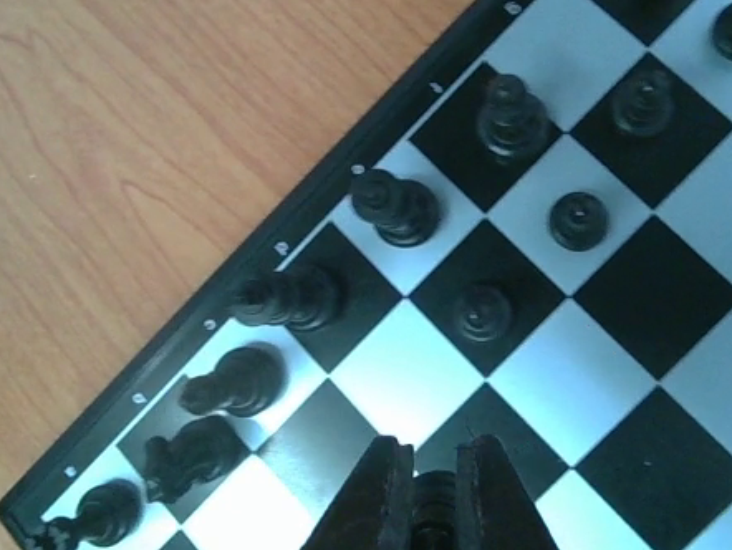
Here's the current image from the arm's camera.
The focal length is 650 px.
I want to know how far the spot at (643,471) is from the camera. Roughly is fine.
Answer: 16cm
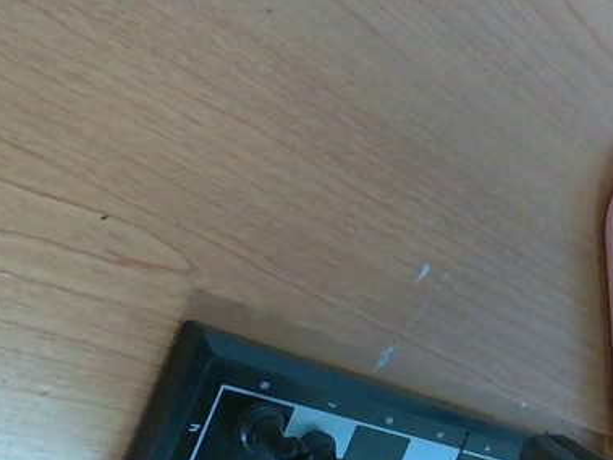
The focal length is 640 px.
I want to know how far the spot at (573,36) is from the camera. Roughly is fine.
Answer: 29cm
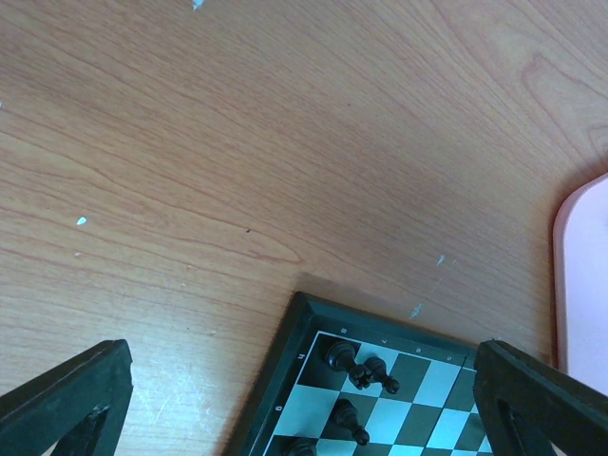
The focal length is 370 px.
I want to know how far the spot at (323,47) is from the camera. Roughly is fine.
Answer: 18cm
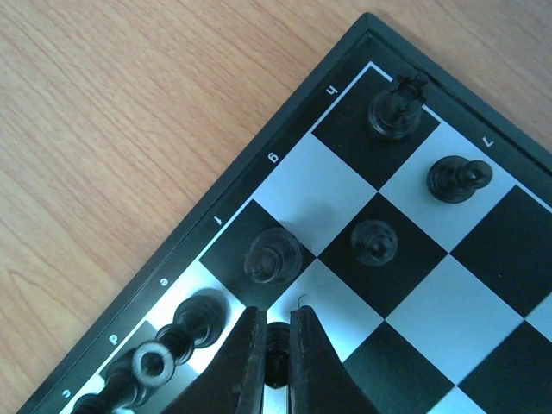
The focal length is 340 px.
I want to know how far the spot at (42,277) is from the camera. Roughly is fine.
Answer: 16cm
